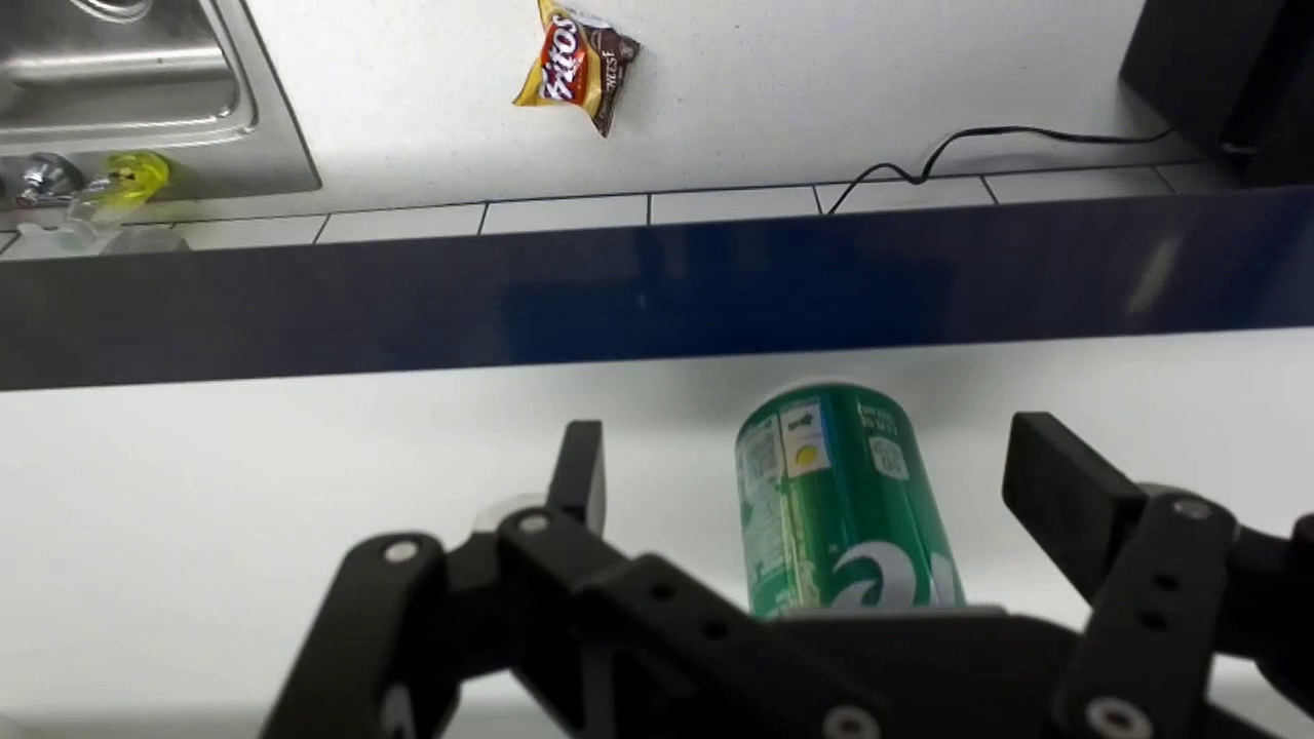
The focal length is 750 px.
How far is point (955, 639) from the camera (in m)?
0.090
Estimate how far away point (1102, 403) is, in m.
0.237
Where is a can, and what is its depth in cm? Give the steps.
Position in the image: (837, 493)
Opposite edges: (739, 507), (931, 491)
Apparent size = √((931 − 739)² + (507 − 491)²) = 193 px
Actual size ≈ 5.3 cm
Depth = focal length × actual size / apparent size = 750 × 5.3 / 193 = 20.6 cm
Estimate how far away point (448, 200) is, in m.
0.937
